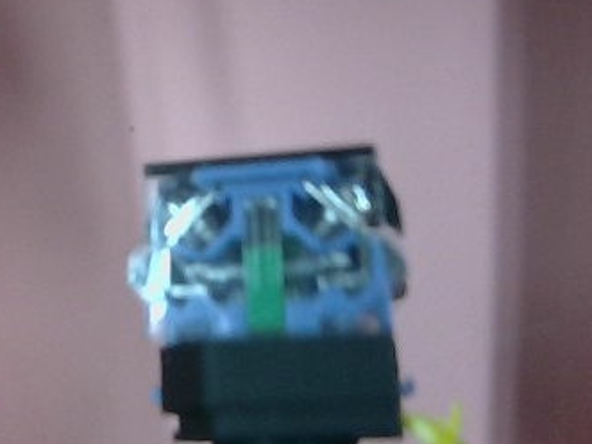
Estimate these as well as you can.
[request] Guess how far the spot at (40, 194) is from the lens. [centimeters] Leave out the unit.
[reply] 22.6
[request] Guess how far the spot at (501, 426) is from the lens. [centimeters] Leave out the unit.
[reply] 26.7
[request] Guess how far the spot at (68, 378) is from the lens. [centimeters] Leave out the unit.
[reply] 24.9
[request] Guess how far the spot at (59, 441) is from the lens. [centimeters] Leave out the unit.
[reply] 25.8
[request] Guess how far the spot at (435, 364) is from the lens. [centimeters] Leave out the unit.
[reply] 25.7
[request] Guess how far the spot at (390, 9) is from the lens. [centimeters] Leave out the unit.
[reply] 21.6
